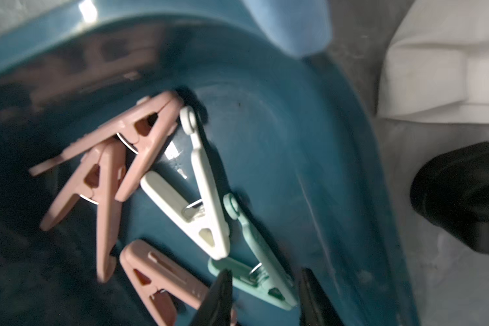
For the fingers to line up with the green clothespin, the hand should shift 0.3 centimetres right.
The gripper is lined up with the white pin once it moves 3.2 centimetres left and 0.5 centimetres up.
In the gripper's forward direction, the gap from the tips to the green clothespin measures 2.4 centimetres.
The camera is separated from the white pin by 11.9 centimetres.
